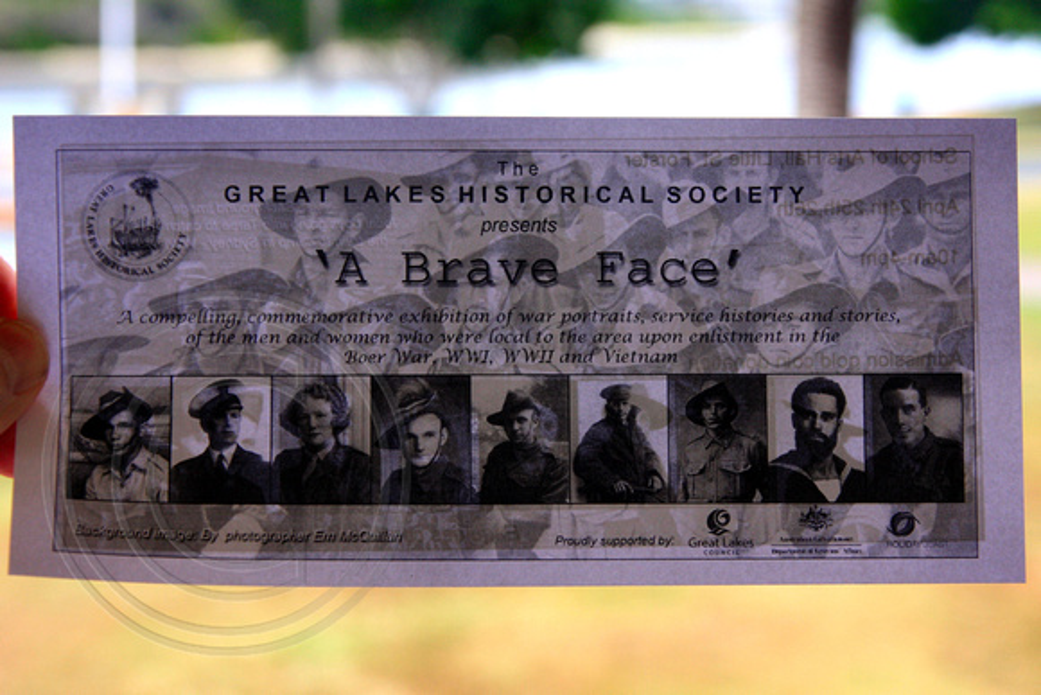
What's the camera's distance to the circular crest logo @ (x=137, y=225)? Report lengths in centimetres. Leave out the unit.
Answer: 22.1
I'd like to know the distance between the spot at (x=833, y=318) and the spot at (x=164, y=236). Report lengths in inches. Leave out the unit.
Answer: 5.6
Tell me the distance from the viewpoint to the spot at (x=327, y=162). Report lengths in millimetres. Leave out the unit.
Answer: 221
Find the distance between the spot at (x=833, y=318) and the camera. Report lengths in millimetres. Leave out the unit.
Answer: 221
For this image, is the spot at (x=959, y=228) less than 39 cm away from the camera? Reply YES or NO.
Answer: YES
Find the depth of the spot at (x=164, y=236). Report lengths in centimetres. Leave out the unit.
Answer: 22.1
